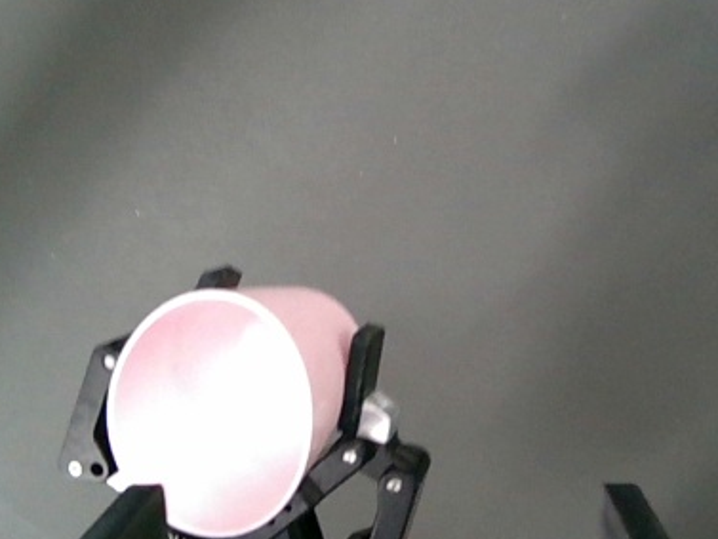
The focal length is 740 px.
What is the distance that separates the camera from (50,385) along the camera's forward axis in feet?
2.520

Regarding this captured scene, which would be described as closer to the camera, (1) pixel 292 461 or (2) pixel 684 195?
(1) pixel 292 461

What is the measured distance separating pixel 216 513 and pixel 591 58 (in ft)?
1.443

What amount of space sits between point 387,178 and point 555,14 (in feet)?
0.610

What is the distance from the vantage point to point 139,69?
63.2 centimetres

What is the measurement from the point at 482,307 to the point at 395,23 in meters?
0.248

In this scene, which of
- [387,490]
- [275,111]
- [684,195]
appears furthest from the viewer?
[275,111]

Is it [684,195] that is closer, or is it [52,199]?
[684,195]

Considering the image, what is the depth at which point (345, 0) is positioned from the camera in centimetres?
57.6

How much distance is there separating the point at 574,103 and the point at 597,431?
0.295m

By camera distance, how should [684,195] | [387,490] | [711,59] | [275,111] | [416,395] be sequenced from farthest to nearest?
[416,395]
[275,111]
[684,195]
[711,59]
[387,490]

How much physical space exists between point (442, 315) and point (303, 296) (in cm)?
37.1

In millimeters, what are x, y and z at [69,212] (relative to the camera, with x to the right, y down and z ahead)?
(-263, -53, 694)

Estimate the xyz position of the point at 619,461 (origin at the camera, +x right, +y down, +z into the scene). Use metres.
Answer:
(0.239, 0.176, 0.660)

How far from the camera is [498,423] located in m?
0.673

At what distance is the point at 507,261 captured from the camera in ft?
2.033

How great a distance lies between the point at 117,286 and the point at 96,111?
0.163 meters

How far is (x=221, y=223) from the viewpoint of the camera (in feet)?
2.179

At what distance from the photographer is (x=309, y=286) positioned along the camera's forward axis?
66.7 centimetres

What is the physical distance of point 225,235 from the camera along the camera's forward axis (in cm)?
66.8

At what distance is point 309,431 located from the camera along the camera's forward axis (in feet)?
0.813

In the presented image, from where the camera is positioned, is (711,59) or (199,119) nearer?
(711,59)

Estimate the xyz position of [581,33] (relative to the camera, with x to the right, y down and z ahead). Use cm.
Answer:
(17.0, -18.0, 54.5)
